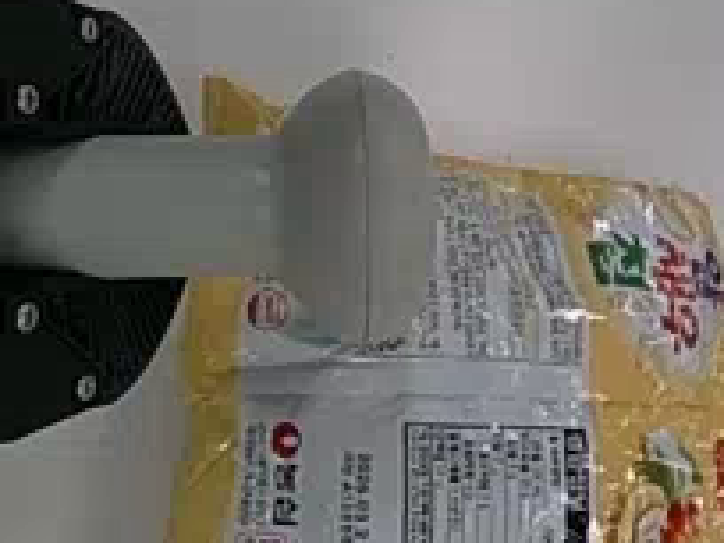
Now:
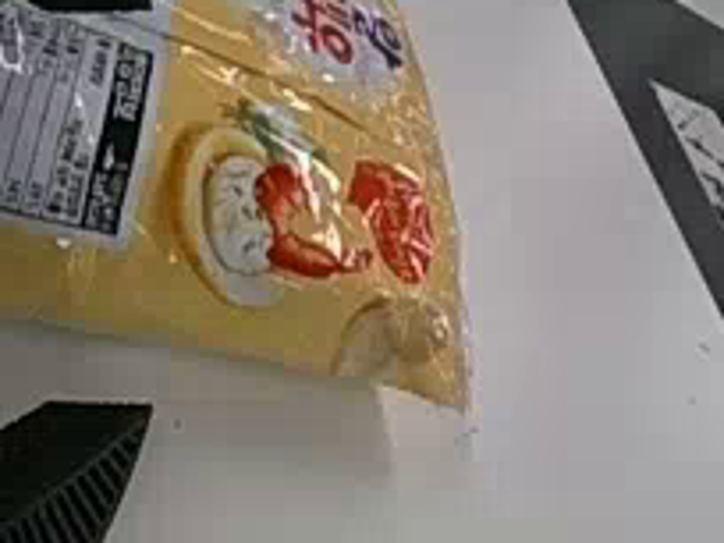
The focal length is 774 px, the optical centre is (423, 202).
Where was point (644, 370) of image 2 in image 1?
out of view
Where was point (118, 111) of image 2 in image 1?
[574, 506]
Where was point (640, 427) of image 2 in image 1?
out of view
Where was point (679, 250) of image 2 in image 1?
out of view
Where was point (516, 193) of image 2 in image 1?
out of view
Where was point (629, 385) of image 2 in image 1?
out of view
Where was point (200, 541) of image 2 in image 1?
out of view
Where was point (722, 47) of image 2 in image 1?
out of view
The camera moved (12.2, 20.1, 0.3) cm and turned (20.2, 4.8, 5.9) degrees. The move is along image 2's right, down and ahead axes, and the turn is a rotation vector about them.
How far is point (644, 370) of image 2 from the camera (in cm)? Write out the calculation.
Same point in image 1: out of view, so can't triangulate
Depth: about 37.3 cm
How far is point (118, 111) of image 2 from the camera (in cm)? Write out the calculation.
Same point in image 1: (574, 506)
Lens distortion: small
With the camera's turn undone = (574, 506) rotated by (-20.2, -4.8, -5.9) degrees = (588, 860)
Shift in y = 860 - 111 = 749 px
Pixels from centre = 860 - 202 = 658 px
Depth = (focal length * move down - pixels from centre * move ahead) / shift = (774 * 20.1 - 658 * 0.3) / 749 = (15557.4 - 197.4) / 749 = 15360 / 749 = 20.5 cm
